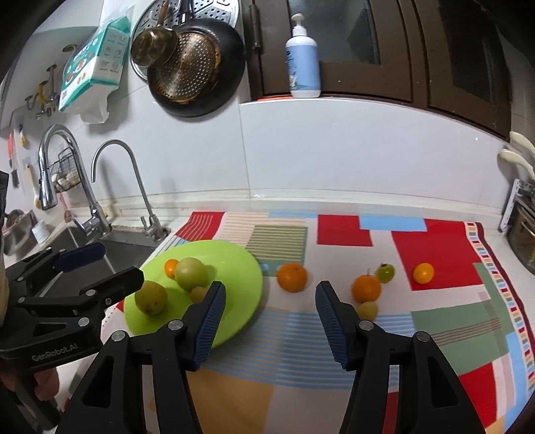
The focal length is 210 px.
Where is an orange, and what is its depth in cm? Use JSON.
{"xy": [292, 277], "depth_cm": 26.1}
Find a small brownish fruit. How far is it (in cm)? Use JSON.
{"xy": [197, 293], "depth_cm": 25.2}
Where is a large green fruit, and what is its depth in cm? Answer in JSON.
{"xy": [190, 273], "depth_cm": 26.8}
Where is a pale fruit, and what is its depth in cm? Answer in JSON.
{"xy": [367, 309], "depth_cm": 21.0}
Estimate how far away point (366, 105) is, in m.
0.295
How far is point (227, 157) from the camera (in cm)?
41.1
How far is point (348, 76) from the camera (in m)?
0.319
